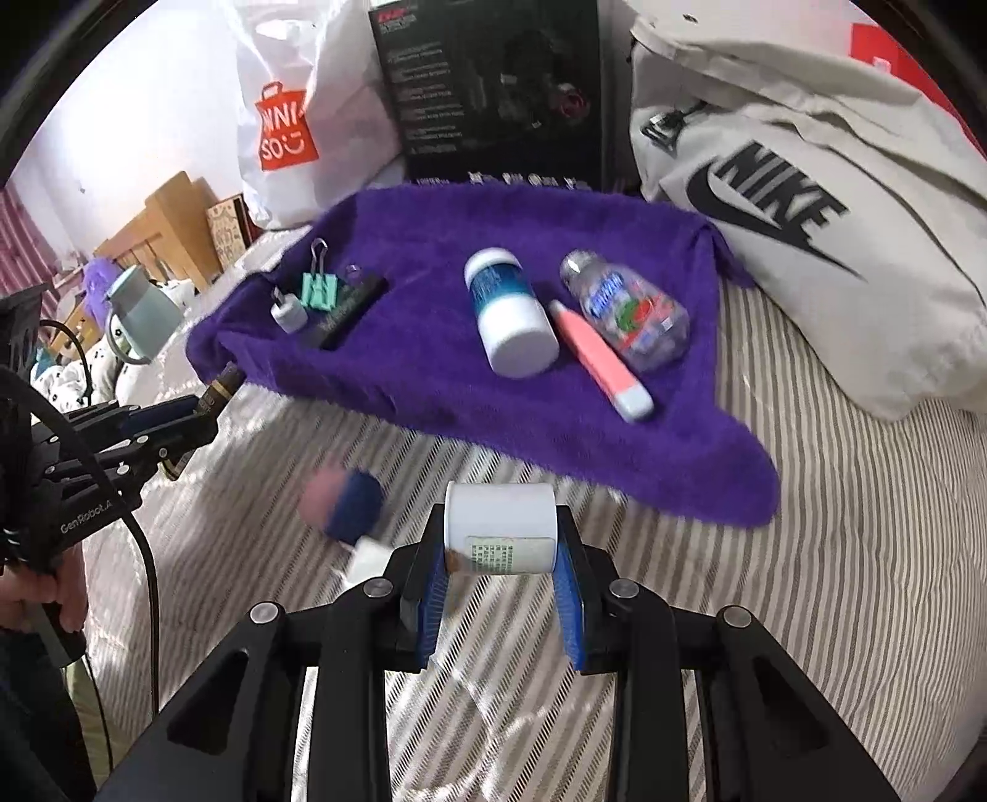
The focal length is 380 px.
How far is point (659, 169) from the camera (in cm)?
23.9
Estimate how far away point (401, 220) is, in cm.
30.4
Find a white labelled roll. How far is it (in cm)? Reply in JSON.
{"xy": [498, 527], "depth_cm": 10.0}
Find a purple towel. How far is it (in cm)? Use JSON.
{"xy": [399, 374], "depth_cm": 16.9}
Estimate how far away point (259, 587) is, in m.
0.156
